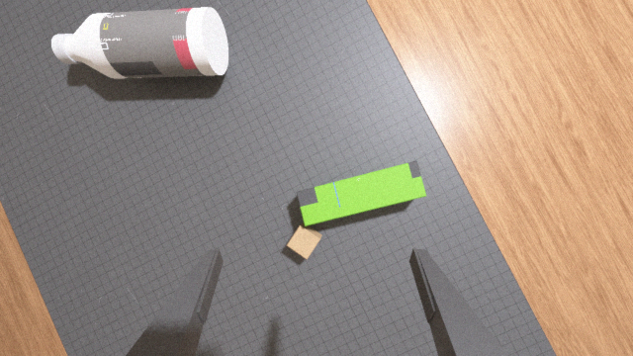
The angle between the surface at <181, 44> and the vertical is 64°.
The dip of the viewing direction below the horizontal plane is 84°.
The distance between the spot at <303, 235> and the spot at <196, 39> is 8.5 inches.
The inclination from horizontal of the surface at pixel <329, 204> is 0°.
